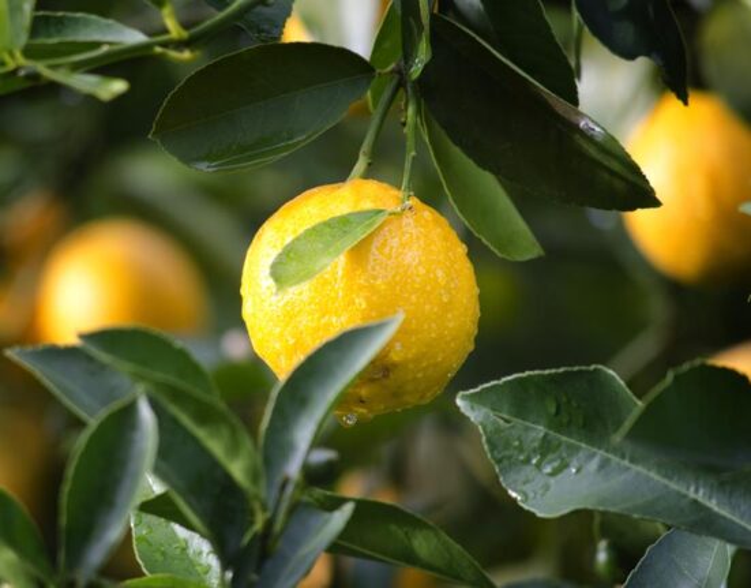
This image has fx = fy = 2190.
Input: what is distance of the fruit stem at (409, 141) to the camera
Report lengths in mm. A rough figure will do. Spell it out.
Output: five hundred ninety-seven millimetres
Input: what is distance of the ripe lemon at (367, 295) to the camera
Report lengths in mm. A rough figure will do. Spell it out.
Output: five hundred eighty-four millimetres
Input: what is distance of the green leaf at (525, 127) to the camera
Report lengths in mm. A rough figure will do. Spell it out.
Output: six hundred two millimetres
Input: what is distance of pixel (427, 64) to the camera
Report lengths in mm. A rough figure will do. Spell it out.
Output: six hundred ten millimetres
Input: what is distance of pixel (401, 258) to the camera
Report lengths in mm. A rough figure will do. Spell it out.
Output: five hundred eighty-nine millimetres
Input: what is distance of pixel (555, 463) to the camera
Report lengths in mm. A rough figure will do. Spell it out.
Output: five hundred seventy-eight millimetres
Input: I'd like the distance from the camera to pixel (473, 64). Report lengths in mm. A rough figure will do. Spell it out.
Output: six hundred four millimetres
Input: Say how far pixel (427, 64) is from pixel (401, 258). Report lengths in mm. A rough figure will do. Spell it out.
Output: fifty-eight millimetres
